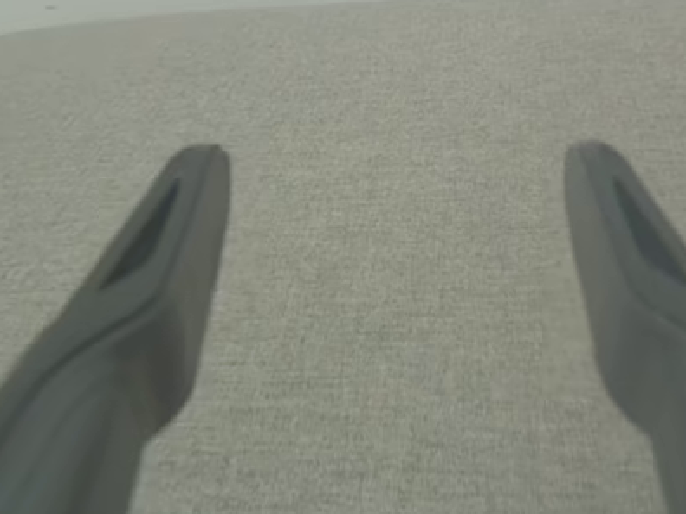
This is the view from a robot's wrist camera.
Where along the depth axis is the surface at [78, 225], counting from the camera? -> 338 mm
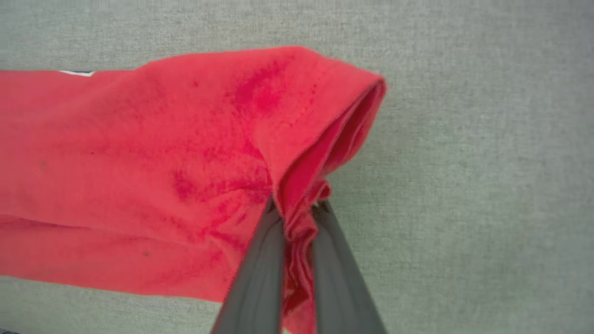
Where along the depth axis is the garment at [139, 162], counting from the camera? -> 125 mm
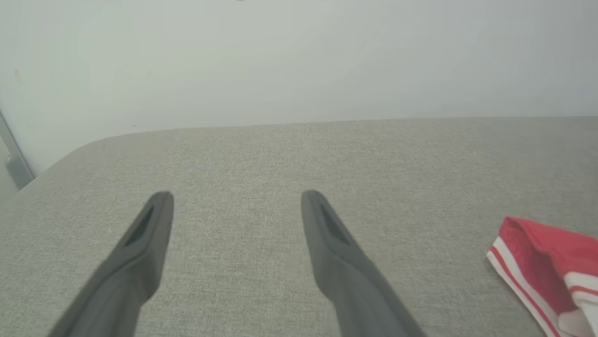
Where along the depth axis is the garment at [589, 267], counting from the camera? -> 192 mm
